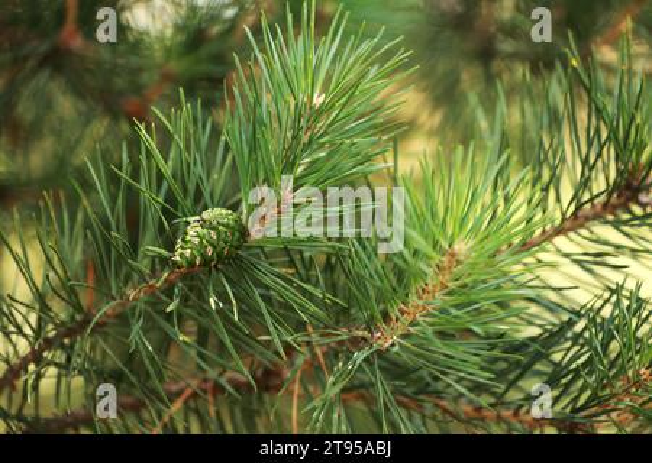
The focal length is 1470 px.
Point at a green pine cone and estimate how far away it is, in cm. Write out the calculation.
Location: (210, 239)
Endpoints: (173, 261), (241, 220)
Size in the image = sqrt((241 - 173)^2 + (261 - 220)^2) = 79 px
True size ≈ 3.5 cm
Distance = focal length * true size / size in the image = 1470 * 3.5 / 79 = 65.1 cm
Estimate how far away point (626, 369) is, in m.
0.69
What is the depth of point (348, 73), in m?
0.65
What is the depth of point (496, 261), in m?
0.63
